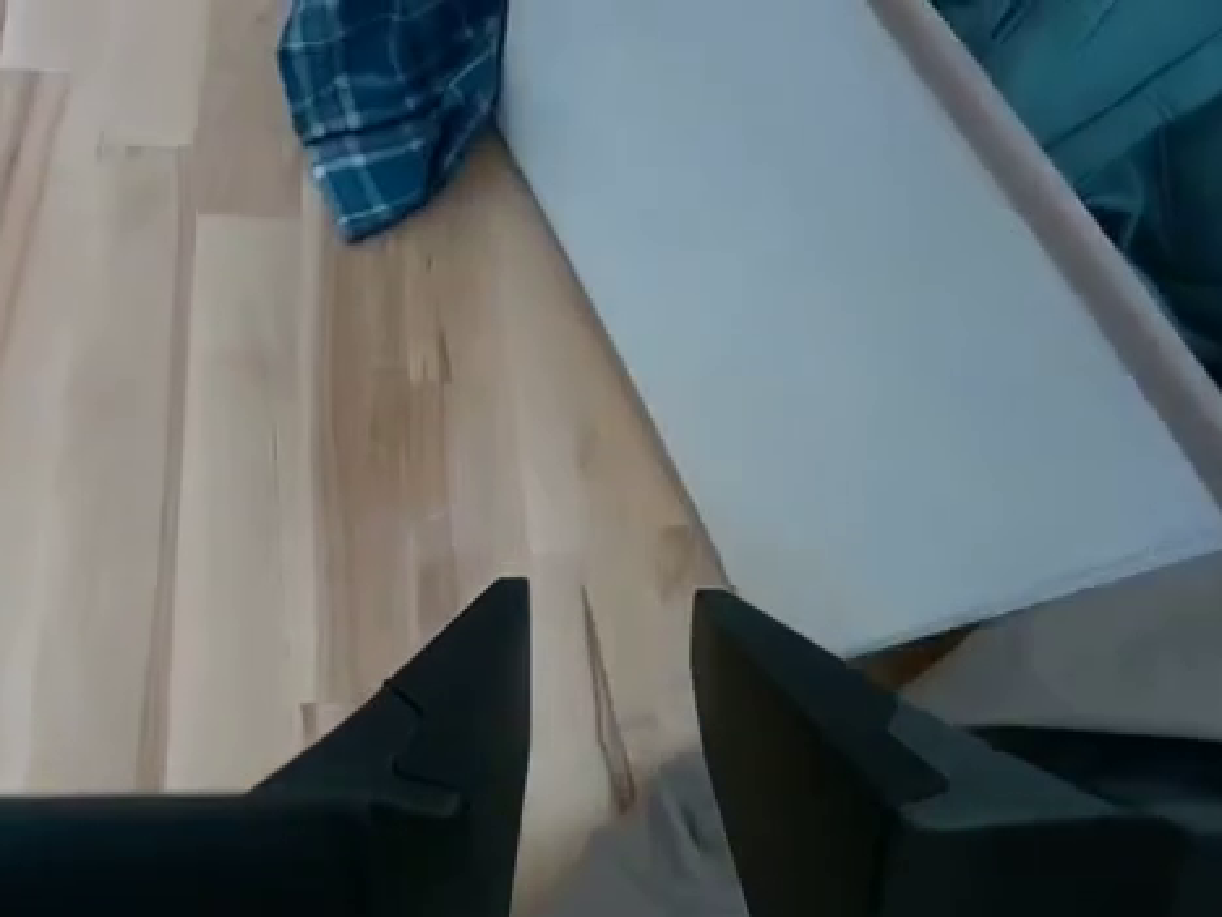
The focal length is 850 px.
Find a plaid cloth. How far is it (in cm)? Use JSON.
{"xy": [385, 61], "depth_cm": 35.7}
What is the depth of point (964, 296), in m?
0.192
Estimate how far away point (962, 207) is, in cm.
18.4
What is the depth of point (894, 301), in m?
0.212
